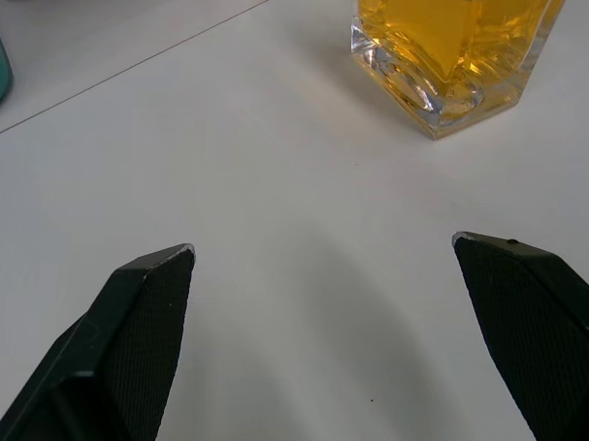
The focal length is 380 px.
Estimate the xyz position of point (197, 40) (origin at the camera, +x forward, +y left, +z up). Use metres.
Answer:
(0.272, 0.070, 0.131)

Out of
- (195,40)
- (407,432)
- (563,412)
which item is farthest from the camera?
(195,40)

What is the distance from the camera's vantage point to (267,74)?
238 millimetres

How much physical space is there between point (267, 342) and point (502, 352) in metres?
0.083

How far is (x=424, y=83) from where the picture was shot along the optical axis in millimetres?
183

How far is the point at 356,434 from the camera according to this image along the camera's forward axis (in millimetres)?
123

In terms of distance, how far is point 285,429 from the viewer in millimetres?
125

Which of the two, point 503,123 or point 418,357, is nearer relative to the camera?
point 418,357

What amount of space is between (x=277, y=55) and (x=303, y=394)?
0.672 ft

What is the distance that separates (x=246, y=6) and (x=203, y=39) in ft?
0.160

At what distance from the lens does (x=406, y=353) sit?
0.437 ft

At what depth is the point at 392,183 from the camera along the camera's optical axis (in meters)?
0.181

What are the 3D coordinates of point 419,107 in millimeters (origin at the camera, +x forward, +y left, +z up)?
(193, -63, 58)

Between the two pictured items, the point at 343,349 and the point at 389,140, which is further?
the point at 389,140

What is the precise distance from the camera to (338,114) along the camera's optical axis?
0.211 m

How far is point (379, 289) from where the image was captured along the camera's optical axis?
5.87 inches

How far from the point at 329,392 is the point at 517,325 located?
0.075 m

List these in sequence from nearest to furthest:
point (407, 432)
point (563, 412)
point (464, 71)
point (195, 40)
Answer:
point (563, 412)
point (407, 432)
point (464, 71)
point (195, 40)

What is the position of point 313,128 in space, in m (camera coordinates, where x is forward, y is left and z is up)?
(0.207, -0.010, 0.050)

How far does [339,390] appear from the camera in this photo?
13.1cm

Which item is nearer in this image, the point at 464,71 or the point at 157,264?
the point at 157,264

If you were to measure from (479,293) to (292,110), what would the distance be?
0.156 m

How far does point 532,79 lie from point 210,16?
22.5 cm
